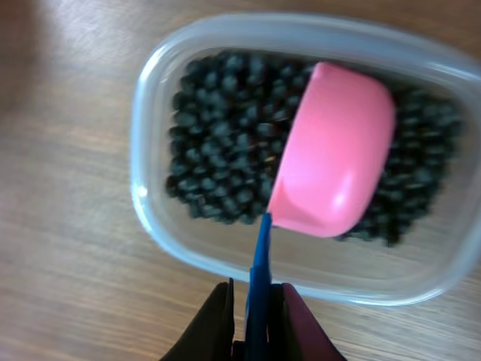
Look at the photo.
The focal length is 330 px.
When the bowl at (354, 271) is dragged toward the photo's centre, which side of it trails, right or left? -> right
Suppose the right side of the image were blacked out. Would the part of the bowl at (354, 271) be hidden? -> yes
